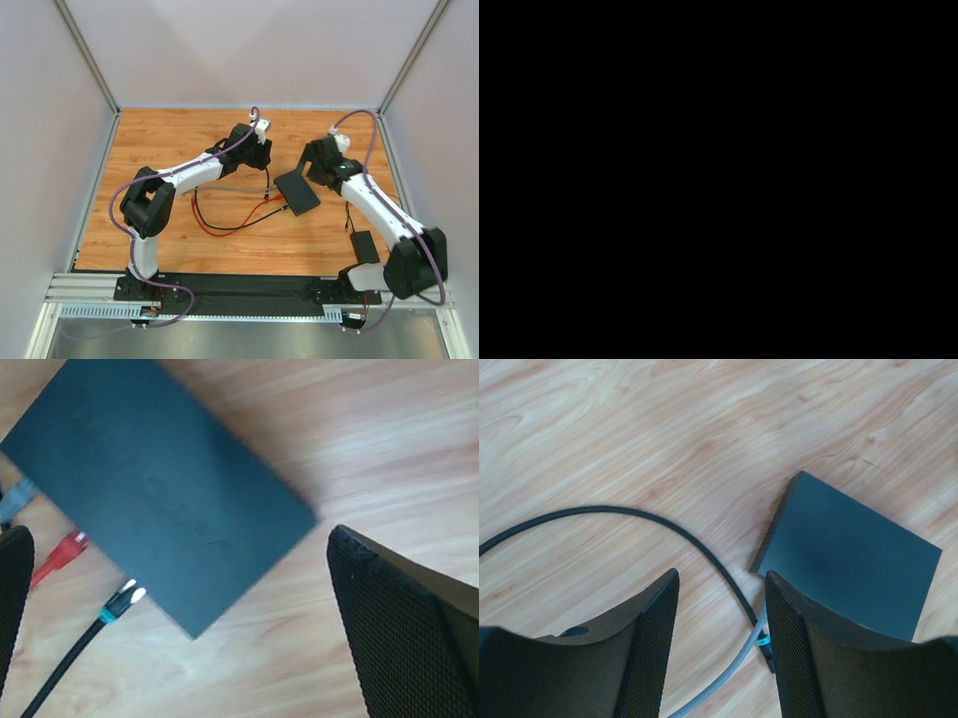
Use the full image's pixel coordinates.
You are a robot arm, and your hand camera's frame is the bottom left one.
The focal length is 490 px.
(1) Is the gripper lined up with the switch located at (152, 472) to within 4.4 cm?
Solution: no
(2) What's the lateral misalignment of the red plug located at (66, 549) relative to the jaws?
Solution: left by 6.9 cm
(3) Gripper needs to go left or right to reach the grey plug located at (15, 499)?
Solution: left
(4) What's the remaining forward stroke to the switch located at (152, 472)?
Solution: roughly 9.2 cm
